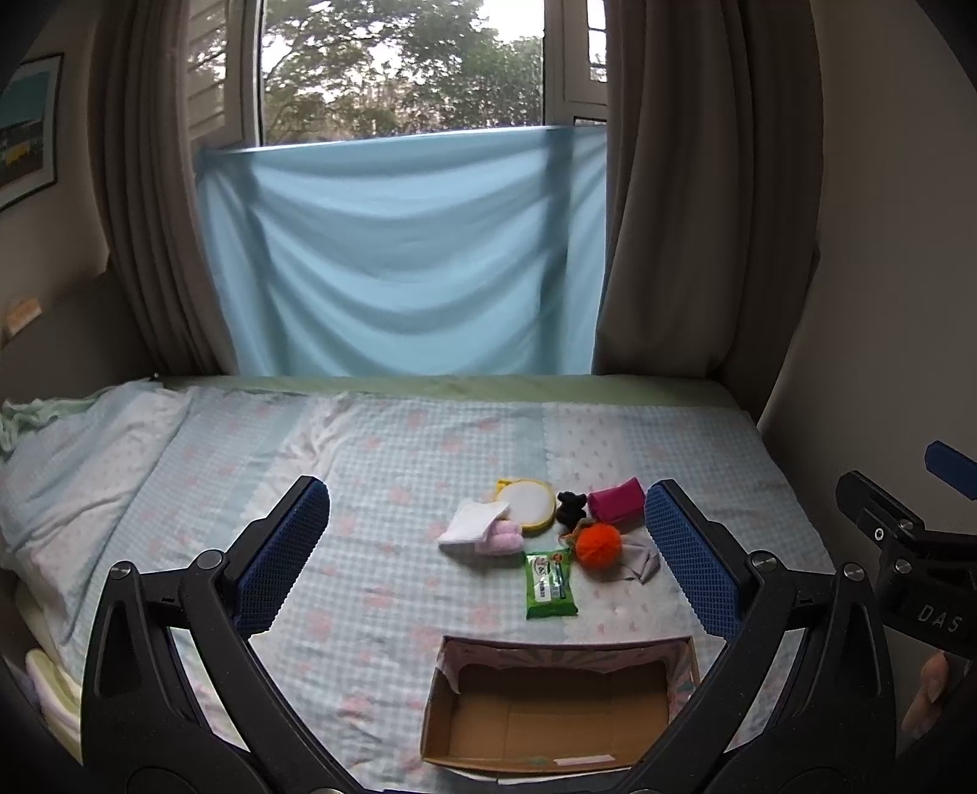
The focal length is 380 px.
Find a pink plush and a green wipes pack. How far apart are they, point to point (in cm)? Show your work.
Pink plush: pixel (504, 539), depth ~ 53.3 cm
Green wipes pack: pixel (548, 569), depth ~ 50.9 cm
Gap across the image ~ 7.9 cm
Depth gap = 53.3 - 50.9 = 2.4 cm
Distance = sqrt(gap across the image**2 + depth gap**2) = sqrt(7.9**2 + 2.4**2) = 8.3 cm
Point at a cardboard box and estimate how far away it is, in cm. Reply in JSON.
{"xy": [507, 695], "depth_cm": 35.6}
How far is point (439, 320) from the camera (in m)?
1.094
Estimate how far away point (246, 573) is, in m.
0.064
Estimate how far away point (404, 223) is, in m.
0.935
